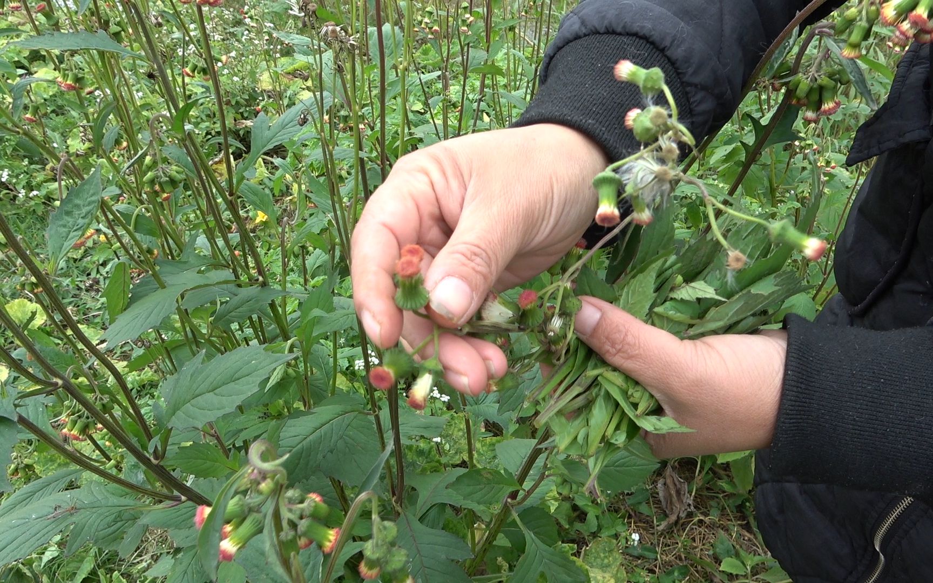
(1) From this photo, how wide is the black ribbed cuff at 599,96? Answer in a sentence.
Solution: The breadth of the black ribbed cuff at 599,96 is about 8 cm.
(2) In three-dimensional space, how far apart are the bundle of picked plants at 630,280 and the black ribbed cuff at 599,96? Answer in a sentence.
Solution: The bundle of picked plants at 630,280 and the black ribbed cuff at 599,96 are 7 cm apart.
